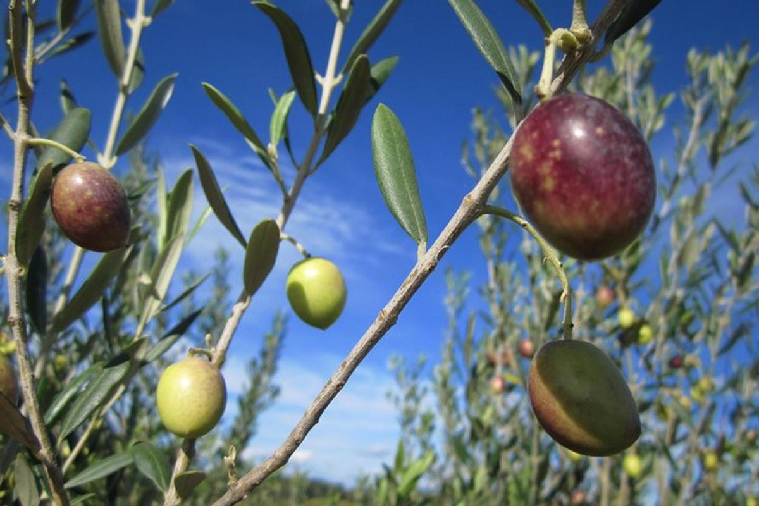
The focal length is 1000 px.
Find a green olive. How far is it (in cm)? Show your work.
Pixel: (191, 398)
Edges: (185, 437), (197, 357)
Size in the image = √((197 - 185)² + (437 - 357)²) = 81 px
Physical size ≈ 2.1 cm
Distance from the camera = focal length × physical size / size in the image = 1000 × 2.1 / 81 = 25.9 cm
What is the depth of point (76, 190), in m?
0.236
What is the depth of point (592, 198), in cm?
17.8
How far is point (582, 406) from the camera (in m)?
0.217
